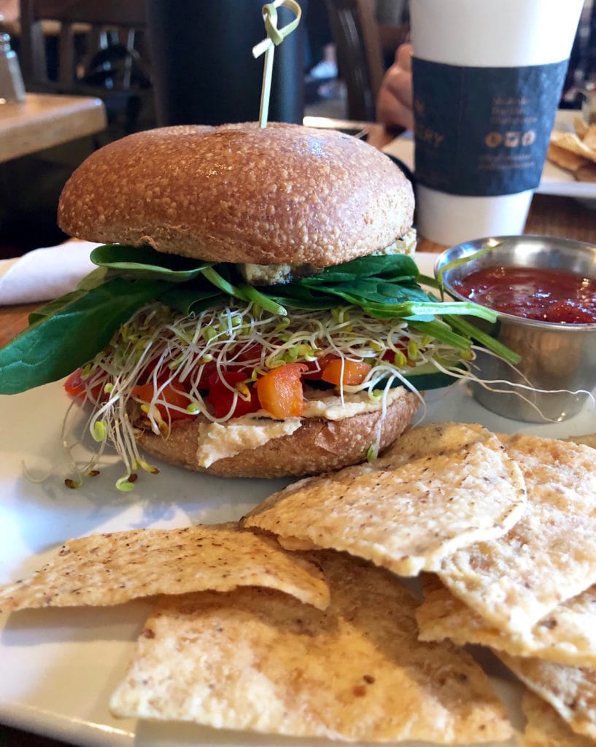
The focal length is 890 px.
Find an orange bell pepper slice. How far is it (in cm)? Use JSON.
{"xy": [282, 391], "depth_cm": 26.9}
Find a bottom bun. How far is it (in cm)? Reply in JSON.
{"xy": [293, 447], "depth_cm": 27.1}
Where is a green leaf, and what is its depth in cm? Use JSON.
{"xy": [148, 262], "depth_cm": 28.0}
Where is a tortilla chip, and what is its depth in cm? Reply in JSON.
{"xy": [405, 500], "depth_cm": 24.2}
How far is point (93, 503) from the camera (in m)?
0.277
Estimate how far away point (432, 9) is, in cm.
37.1
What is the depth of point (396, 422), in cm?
28.7
